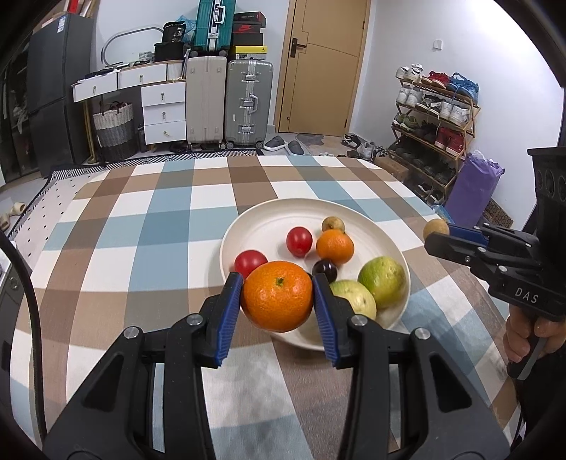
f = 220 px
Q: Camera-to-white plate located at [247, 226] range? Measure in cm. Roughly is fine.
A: Roughly 30 cm.
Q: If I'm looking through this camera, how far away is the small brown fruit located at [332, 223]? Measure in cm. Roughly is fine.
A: Roughly 30 cm.
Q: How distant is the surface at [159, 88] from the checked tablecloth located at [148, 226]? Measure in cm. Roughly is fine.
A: Roughly 192 cm.
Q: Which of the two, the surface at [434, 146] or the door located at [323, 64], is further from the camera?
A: The door located at [323, 64].
